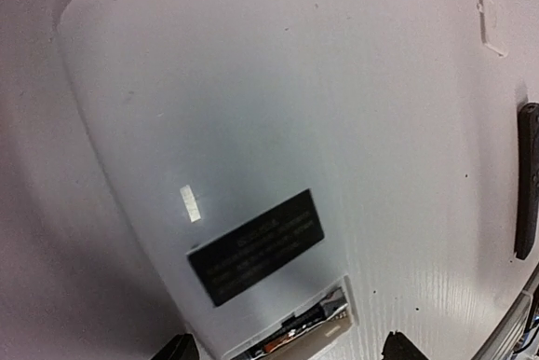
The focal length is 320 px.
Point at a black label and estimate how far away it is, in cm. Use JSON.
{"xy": [236, 260], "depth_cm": 8.0}
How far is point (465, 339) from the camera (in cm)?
23.7
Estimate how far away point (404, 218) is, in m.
0.141
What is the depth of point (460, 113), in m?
0.154
